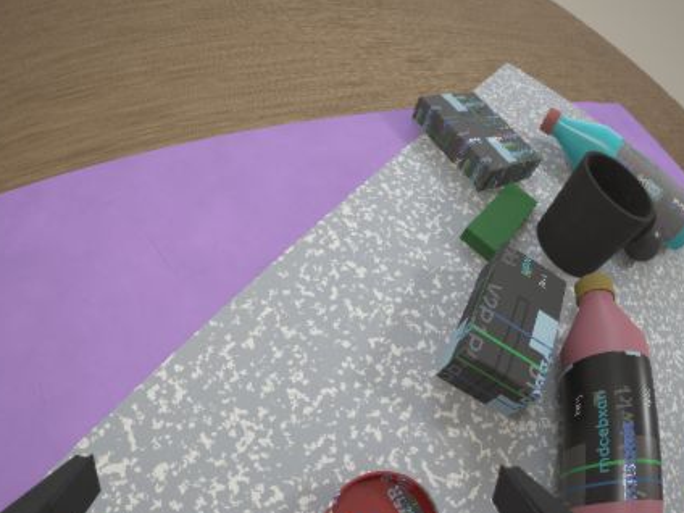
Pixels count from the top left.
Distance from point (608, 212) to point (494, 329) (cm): 13.4
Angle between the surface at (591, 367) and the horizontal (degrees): 63
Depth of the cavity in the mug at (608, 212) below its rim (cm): 7.0
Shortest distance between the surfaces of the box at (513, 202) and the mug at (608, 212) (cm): 1.0
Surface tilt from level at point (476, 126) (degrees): 0
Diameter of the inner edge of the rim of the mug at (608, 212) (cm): 6.5
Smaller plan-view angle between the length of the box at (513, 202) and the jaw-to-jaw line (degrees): 47
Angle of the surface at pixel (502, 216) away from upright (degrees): 90
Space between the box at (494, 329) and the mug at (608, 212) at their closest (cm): 5.2
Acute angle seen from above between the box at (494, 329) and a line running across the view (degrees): 61
